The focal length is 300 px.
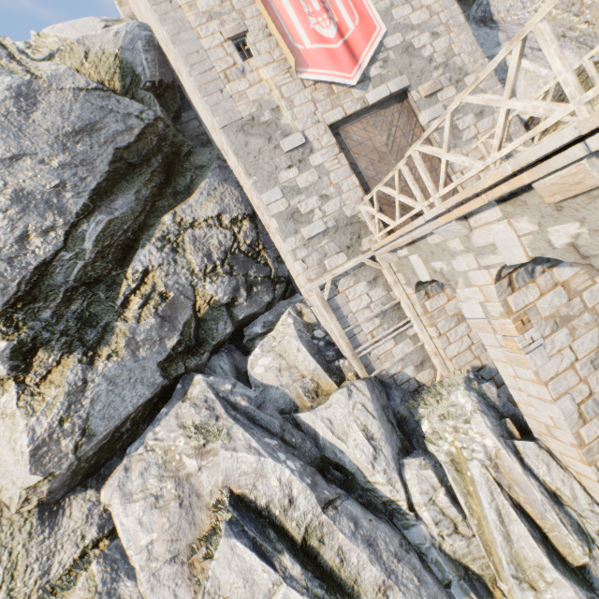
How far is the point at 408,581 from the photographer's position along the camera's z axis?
19.6 feet

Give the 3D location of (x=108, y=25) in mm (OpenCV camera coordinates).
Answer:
(-7694, -11004, 12039)

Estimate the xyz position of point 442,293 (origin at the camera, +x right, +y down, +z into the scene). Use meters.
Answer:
(4.24, -0.18, 8.90)

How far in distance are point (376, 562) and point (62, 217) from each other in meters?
11.2

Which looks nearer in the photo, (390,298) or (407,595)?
(407,595)

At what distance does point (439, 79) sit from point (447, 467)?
11.6 metres

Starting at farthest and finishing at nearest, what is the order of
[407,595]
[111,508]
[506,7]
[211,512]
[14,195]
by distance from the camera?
[506,7]
[14,195]
[111,508]
[211,512]
[407,595]

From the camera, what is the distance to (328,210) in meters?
9.16

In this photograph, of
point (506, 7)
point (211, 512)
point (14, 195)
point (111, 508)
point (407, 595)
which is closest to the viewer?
point (407, 595)

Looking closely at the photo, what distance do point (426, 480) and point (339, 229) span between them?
7024 millimetres

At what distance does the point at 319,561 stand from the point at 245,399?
394 centimetres

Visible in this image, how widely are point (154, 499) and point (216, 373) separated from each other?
340cm

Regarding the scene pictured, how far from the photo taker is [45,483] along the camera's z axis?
7.39 metres

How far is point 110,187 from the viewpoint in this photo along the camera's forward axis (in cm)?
921

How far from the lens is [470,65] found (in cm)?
995

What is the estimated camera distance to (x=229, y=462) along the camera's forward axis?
709cm

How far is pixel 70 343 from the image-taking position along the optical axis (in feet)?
26.1

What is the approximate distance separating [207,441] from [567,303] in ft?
27.8

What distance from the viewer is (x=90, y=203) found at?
863 cm

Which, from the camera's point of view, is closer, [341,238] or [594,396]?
[594,396]

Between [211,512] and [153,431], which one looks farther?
[153,431]

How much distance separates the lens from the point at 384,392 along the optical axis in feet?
29.0

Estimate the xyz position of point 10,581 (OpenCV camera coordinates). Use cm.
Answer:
(-679, 664, 705)
